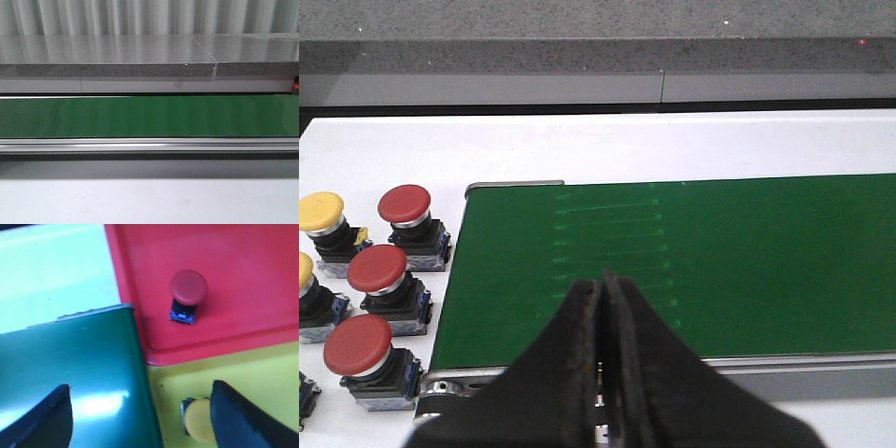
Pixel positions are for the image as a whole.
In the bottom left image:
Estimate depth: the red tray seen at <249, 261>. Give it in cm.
37.0 centimeters.
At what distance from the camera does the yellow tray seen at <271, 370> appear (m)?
0.334 meters.
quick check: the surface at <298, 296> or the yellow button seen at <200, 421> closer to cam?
The yellow button seen at <200, 421>.
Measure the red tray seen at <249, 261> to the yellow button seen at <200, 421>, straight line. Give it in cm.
23.6 centimeters.
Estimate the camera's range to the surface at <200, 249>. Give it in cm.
37.6 centimeters.
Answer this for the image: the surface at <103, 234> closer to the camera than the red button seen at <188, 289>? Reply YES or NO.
NO.
